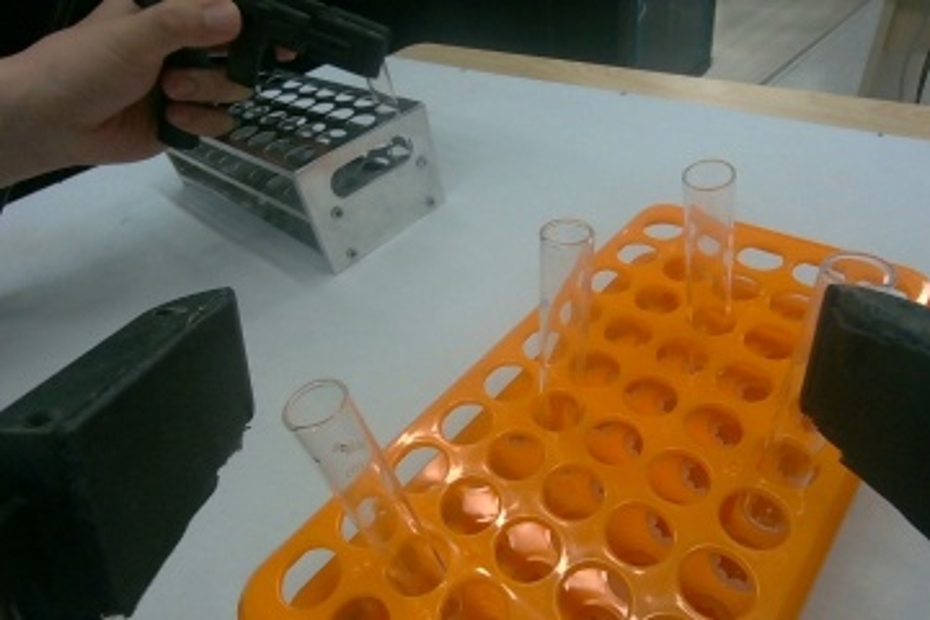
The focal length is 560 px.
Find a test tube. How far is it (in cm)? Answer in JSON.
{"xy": [324, 419], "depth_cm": 11.6}
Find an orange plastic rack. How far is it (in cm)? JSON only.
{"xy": [579, 505], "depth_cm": 17.1}
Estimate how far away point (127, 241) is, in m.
0.44
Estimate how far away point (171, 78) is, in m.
0.32
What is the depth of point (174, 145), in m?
0.35
